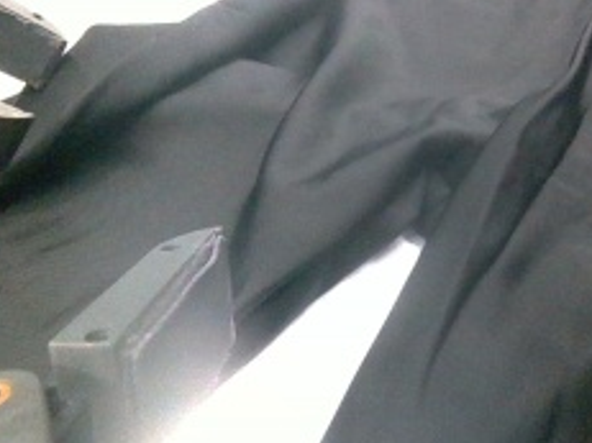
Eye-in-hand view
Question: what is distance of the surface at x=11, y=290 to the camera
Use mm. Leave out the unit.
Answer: 180

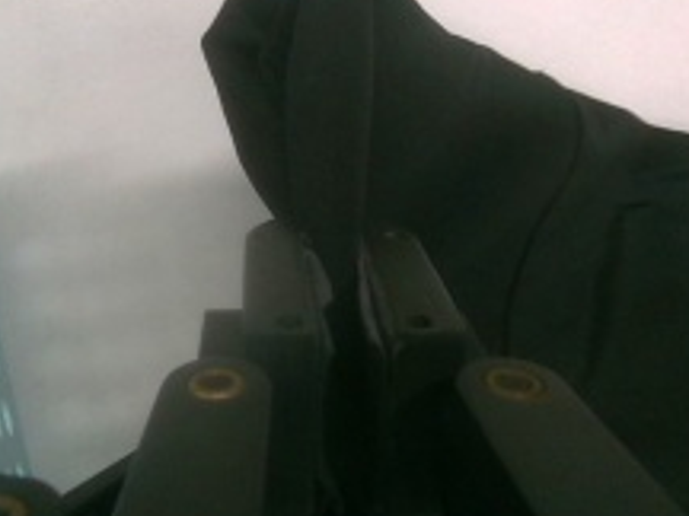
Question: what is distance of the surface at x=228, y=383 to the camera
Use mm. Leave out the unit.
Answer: 73

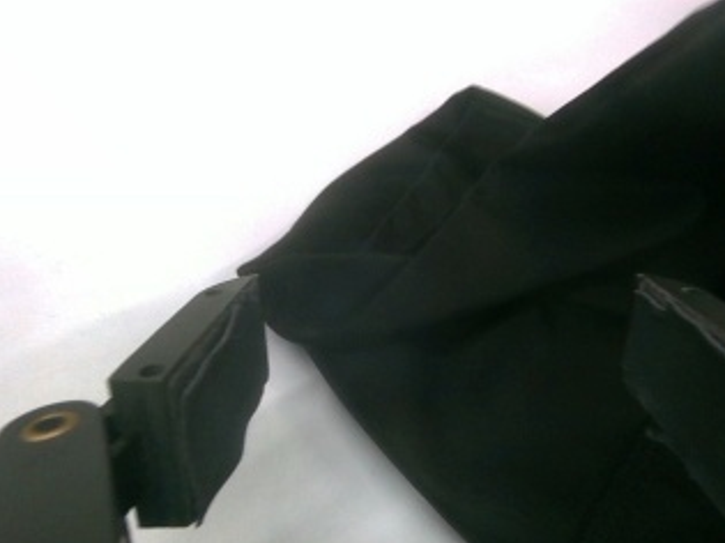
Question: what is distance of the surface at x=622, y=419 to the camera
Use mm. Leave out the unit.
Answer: 120

